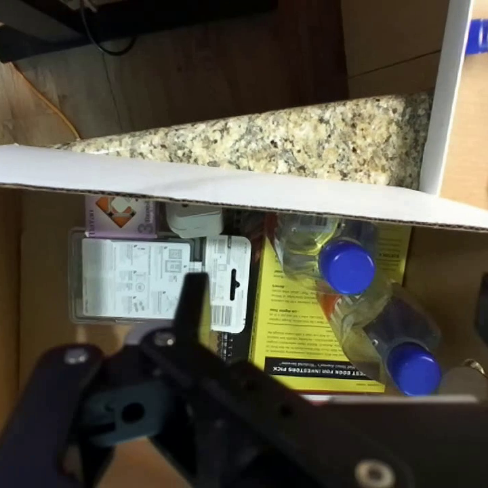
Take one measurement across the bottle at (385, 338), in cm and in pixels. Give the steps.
Real span ≈ 6.7 cm
Edges: (347, 357), (429, 317)
Span in the image = √((429 − 347)² + (357 − 317)²) = 91 px
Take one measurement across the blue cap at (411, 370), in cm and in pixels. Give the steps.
Real span ≈ 2.8 cm
Edges: (394, 381), (433, 358)
Span in the image = √((433 − 394)² + (381 − 358)²) = 45 px
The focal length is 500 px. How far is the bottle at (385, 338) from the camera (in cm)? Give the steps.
Depth = focal length × real span / span in the image = 500 × 6.7 / 91 = 36.8 cm
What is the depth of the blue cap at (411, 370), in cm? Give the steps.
Depth = focal length × real span / span in the image = 500 × 2.8 / 45 = 31.1 cm
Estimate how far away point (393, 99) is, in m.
0.49
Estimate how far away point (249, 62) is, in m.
1.24
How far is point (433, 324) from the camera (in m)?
0.37
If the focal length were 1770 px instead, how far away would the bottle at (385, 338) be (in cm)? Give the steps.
Depth = focal length × real span / span in the image = 1770 × 6.7 / 91 = 130.3 cm
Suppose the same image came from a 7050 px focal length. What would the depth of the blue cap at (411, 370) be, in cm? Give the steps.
Depth = focal length × real span / span in the image = 7050 × 2.8 / 45 = 438.7 cm
